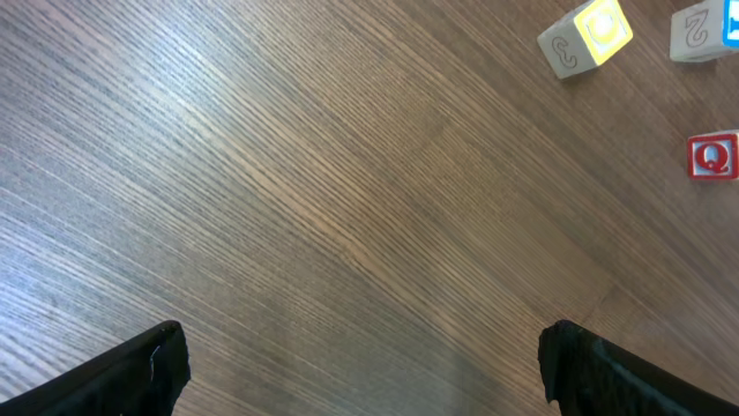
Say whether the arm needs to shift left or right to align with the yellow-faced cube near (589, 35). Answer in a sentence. In the photo, the yellow-faced cube near (589, 35) is found to the right of the gripper.
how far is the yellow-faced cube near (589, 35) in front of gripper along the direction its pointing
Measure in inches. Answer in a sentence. In the gripper's forward direction, the gap from the tips to the yellow-faced cube near (589, 35) measures 5.9in.
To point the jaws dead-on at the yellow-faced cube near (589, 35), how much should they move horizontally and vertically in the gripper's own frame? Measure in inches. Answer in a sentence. To line the gripper up with the yellow-faced cube near (589, 35) in its own frame, it should move 4.6in to the right and 2.7in up.
